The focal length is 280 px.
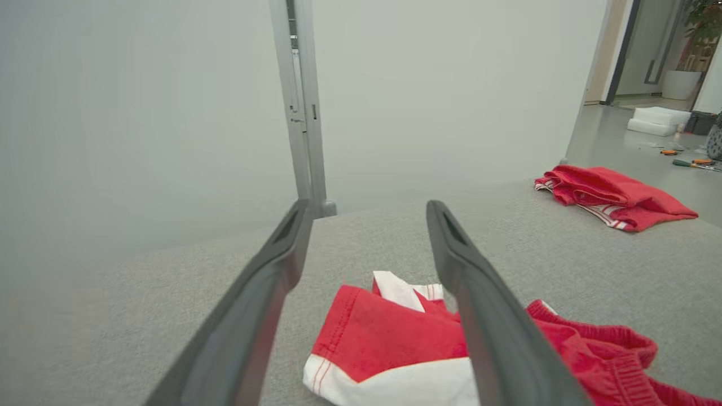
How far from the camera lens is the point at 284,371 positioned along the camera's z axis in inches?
8.47

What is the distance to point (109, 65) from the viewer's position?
0.484 m

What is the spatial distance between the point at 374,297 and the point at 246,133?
53.3 centimetres

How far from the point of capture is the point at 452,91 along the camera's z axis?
0.760 meters

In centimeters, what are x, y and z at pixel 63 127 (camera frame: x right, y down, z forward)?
(-56.8, -12.8, 49.5)

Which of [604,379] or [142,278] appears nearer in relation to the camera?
[604,379]

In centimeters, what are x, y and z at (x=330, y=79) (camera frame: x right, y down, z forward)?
(-6.9, -26.5, 63.7)

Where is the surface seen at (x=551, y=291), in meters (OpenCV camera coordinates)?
(0.200, 0.102, 0.282)

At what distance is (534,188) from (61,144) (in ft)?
3.019

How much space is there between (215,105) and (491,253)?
58.6 centimetres

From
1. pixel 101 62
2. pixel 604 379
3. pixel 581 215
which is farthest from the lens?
pixel 101 62

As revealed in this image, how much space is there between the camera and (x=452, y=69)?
73.3cm

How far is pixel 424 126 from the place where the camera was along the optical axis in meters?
0.773

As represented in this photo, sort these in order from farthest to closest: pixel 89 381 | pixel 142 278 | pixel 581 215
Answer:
pixel 581 215
pixel 142 278
pixel 89 381

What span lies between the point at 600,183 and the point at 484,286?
50.9 cm

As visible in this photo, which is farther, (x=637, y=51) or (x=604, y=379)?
(x=637, y=51)

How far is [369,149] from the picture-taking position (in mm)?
744

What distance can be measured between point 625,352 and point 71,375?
423 millimetres

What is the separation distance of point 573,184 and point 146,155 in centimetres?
81.5

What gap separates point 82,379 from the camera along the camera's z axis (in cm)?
20.7

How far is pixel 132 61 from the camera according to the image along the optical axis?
495 millimetres

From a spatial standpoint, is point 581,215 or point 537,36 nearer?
point 581,215

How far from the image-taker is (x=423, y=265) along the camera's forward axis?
0.319 metres
